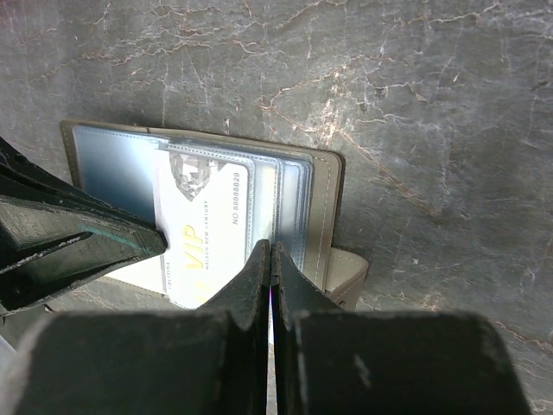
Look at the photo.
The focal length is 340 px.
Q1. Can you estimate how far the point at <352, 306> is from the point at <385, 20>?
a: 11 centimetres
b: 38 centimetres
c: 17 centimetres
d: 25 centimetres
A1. a

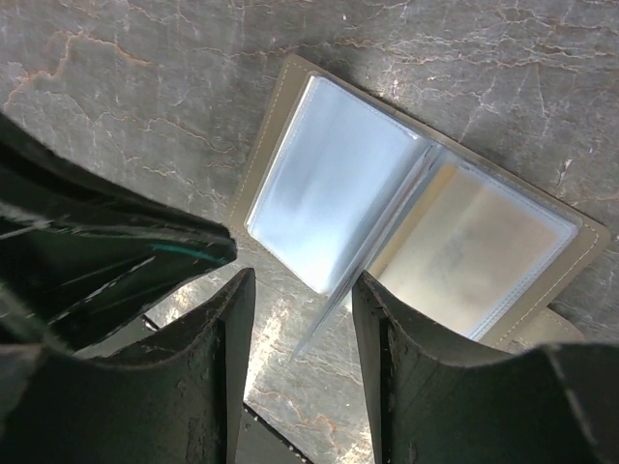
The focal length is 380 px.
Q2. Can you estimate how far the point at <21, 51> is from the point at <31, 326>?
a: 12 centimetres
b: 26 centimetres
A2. b

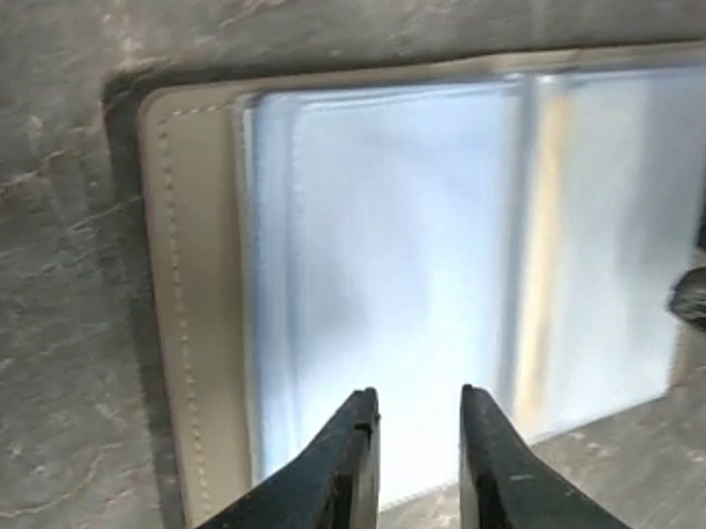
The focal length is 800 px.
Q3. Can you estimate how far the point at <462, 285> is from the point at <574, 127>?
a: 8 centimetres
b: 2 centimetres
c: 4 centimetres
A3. c

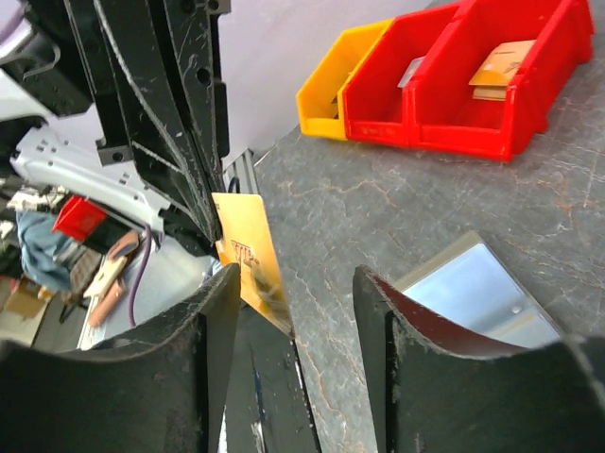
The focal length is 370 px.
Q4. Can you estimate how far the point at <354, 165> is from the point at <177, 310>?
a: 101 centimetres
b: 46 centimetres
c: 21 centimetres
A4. b

